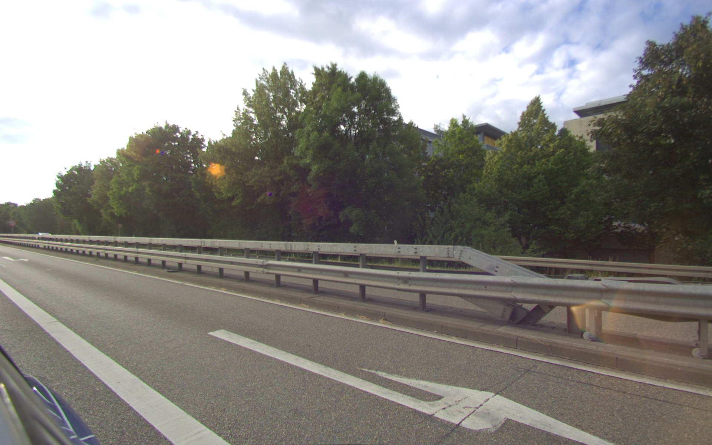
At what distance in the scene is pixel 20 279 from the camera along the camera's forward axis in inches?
462

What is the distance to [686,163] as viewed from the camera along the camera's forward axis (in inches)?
496

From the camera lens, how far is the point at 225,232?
34725mm

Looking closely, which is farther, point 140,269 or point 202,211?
point 202,211

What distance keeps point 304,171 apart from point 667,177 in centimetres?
1806

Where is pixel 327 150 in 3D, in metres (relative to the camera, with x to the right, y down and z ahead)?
(-1.30, -3.88, 20.92)

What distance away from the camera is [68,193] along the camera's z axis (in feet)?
196

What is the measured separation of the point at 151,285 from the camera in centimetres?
986

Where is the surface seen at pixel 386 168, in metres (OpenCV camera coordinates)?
(2.16, -3.05, 22.11)

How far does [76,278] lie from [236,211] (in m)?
18.6

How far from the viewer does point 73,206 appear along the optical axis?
5541cm

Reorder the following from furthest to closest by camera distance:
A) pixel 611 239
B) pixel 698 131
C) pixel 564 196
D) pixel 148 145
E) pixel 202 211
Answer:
pixel 148 145 > pixel 202 211 > pixel 611 239 > pixel 564 196 > pixel 698 131

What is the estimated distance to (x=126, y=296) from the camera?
319 inches

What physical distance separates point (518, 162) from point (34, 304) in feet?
82.0

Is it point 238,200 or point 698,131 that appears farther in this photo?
point 238,200

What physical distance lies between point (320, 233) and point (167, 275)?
1455cm

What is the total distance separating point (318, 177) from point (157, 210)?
83.7 ft

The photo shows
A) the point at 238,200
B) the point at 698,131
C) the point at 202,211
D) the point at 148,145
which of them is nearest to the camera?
the point at 698,131

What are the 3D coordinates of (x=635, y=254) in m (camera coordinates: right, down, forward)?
(23.00, 2.60, 29.82)

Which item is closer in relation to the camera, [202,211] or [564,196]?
[564,196]

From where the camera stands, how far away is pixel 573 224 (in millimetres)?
21796

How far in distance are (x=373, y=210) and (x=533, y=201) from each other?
34.3ft

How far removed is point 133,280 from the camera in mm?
10900
